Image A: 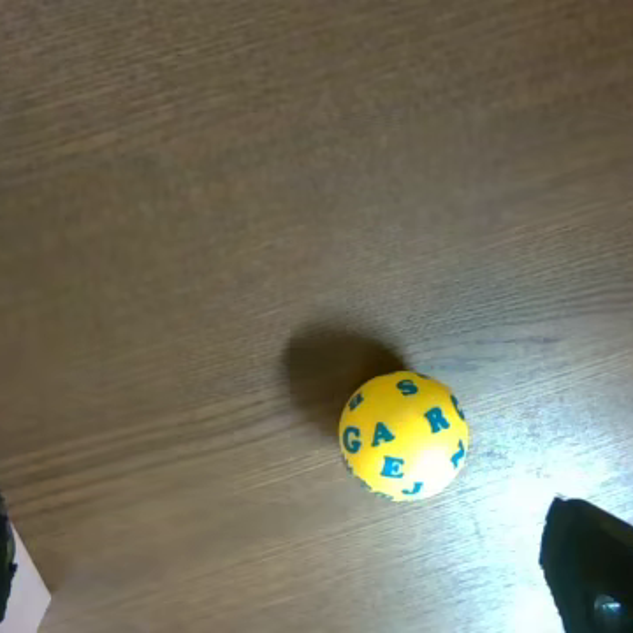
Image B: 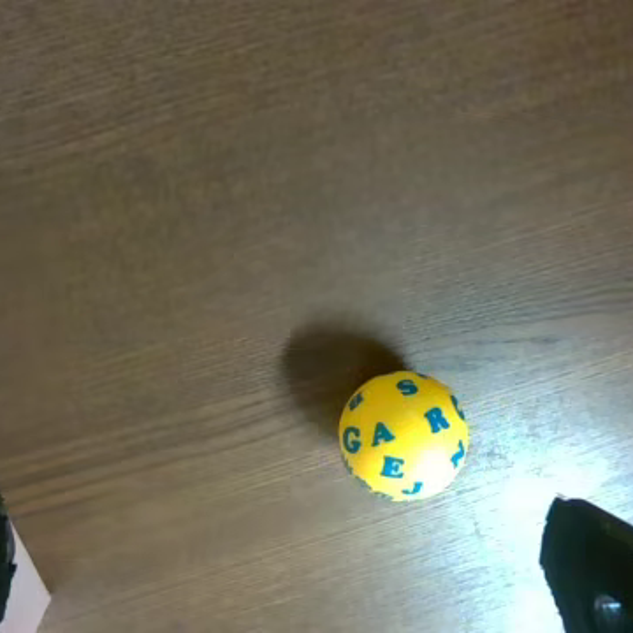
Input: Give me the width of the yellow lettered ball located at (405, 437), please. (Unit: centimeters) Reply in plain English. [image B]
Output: That'd be about 6.0 cm.
